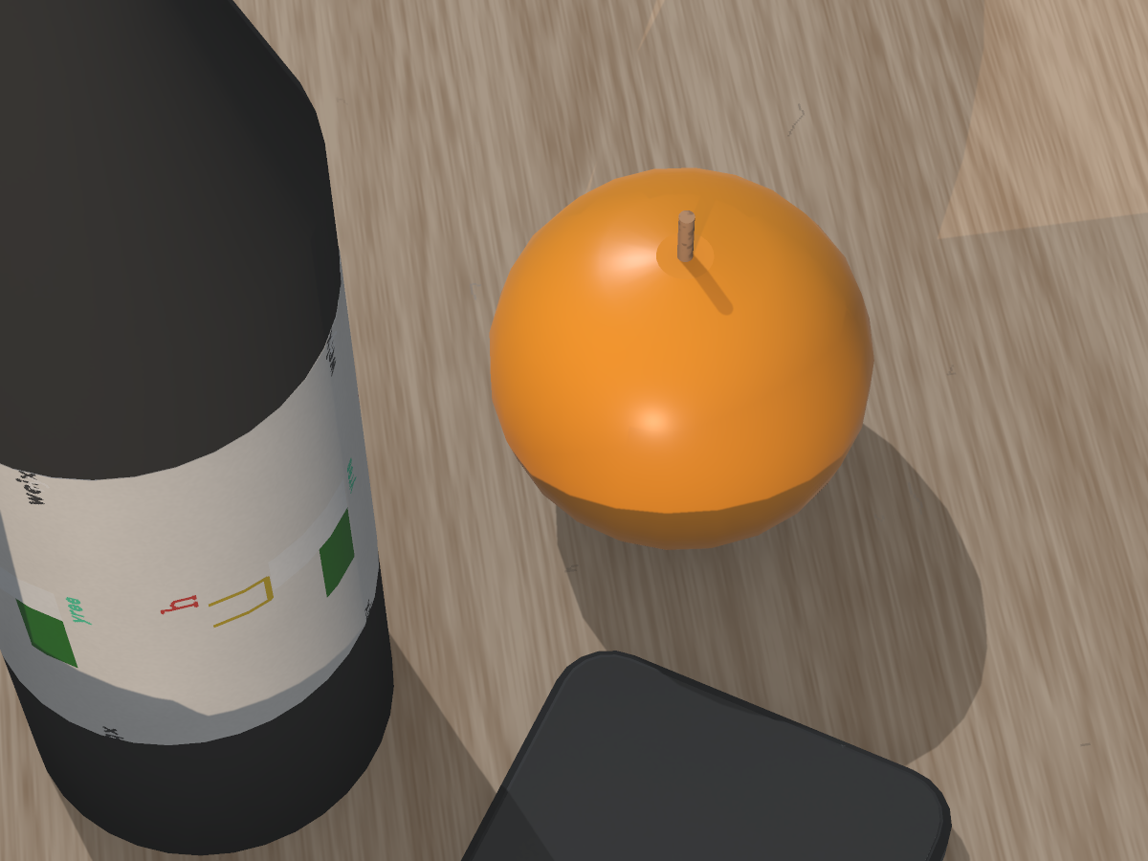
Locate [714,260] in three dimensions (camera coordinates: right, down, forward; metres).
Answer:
(0.022, -0.027, 0.445)

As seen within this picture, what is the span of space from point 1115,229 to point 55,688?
0.22 m

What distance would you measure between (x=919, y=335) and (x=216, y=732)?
6.18 inches

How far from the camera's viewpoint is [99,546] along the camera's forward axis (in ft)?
1.22

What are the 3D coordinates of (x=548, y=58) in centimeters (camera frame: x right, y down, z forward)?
(-0.5, -7.1, 54.2)

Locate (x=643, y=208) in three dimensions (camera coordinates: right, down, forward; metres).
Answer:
(0.011, -0.035, 0.452)

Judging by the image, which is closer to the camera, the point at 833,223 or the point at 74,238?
the point at 74,238

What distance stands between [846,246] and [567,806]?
0.13 meters

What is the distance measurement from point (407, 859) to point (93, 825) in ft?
0.17

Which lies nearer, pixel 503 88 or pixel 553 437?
pixel 553 437

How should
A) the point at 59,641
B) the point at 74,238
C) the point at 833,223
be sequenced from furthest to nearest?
1. the point at 833,223
2. the point at 59,641
3. the point at 74,238

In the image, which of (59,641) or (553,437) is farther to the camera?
(553,437)

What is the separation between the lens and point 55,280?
0.33 meters

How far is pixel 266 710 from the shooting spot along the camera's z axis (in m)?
0.42

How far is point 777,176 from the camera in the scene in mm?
527

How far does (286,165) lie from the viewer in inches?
13.52

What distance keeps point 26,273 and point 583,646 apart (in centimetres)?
16.8

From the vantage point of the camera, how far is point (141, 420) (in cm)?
34.8

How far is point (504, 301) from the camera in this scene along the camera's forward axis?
461 millimetres

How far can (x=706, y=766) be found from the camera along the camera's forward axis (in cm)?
45.3

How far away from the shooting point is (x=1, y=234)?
1.070ft

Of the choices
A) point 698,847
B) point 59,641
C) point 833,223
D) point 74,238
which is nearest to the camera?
point 74,238
